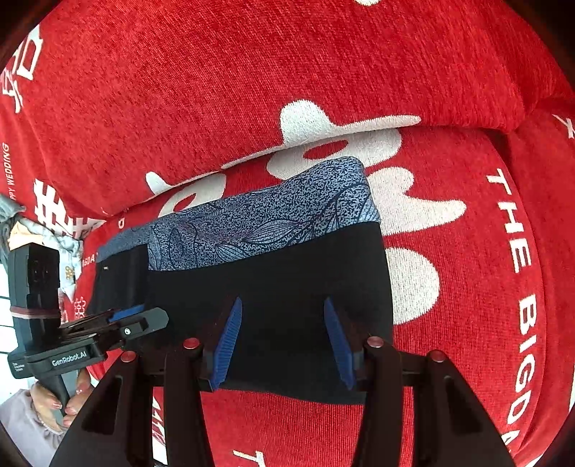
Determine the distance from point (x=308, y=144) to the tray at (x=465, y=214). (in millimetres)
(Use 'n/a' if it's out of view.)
n/a
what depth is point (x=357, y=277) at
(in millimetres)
120 mm
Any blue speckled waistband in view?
yes
